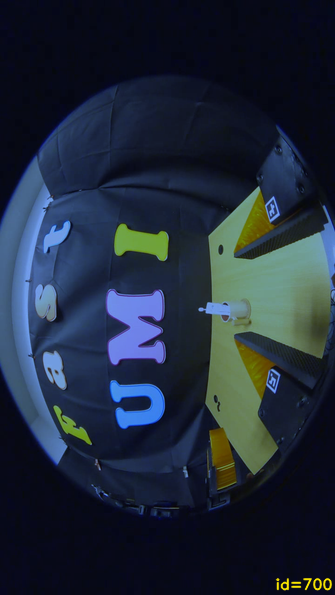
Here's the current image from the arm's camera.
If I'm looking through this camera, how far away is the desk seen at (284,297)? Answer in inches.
12.7 in
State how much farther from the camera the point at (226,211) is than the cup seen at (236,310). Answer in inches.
12.4 in
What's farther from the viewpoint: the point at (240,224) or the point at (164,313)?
the point at (164,313)
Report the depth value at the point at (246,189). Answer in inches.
24.3 in
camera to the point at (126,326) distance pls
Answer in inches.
26.0 in
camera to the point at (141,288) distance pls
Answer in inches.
27.5 in
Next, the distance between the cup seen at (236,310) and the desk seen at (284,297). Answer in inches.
8.4 in
